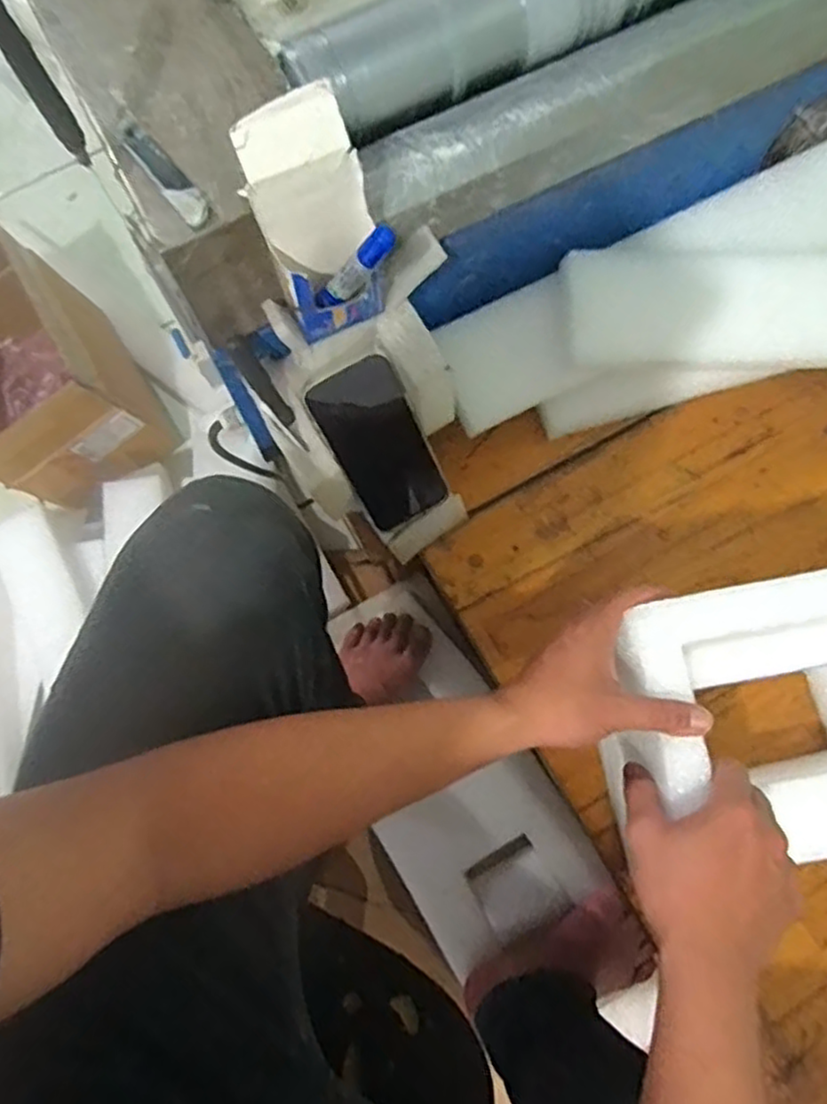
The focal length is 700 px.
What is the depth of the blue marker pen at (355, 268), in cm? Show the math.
Edge pixels: (392, 229), (325, 307)
Actual size across the line of sight ≈ 7.0 cm
Size in pixels = √((392 − 325)² + (307 − 229)²) = 103 px
Distance = focal length × actual size / size in pixels = 700 × 7.0 / 103 = 47.6 cm
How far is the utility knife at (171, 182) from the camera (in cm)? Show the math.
Edge pixels: (125, 125), (207, 223)
Actual size across the line of sight ≈ 8.2 cm
Size in pixels = √((207 − 125)² + (223 − 125)²) = 128 px
Distance = focal length × actual size / size in pixels = 700 × 8.2 / 128 = 44.8 cm
